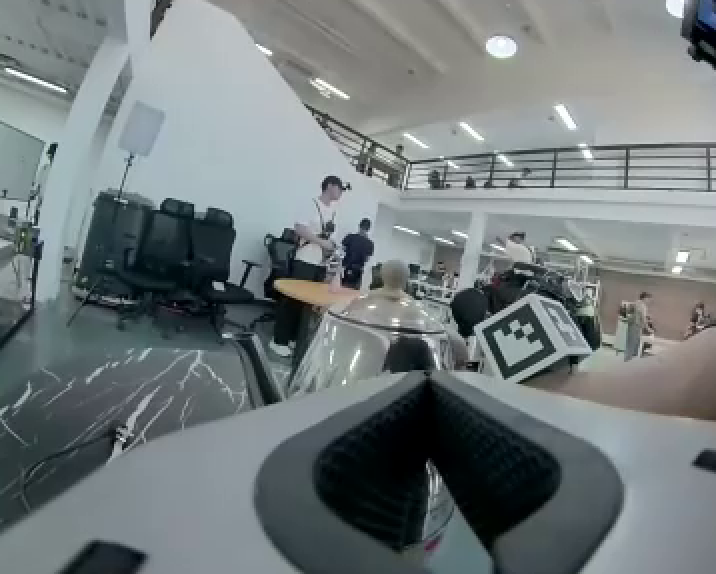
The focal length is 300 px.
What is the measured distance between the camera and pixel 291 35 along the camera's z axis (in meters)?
6.166

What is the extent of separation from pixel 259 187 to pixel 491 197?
3798mm

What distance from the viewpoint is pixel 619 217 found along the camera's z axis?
313.0 centimetres

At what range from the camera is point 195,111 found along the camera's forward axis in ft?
10.588

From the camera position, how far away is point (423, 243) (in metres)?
7.246

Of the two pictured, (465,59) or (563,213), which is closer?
(563,213)

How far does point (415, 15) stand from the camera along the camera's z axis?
4.591 metres

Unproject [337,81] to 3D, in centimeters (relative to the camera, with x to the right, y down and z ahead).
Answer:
(-85.2, -595.6, 766.4)

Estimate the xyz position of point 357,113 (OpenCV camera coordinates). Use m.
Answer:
(-0.210, -5.511, 8.693)

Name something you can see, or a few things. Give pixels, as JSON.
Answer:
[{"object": "steel kettle", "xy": [355, 341]}]

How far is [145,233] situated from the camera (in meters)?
2.709

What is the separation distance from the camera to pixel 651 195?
272.0cm

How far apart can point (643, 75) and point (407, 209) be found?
17.966 feet

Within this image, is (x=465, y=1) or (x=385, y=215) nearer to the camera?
(x=465, y=1)

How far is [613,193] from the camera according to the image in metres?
3.135

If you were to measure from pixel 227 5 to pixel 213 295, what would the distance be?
7536mm

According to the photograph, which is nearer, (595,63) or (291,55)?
(595,63)

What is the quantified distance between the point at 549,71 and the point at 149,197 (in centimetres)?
702.0
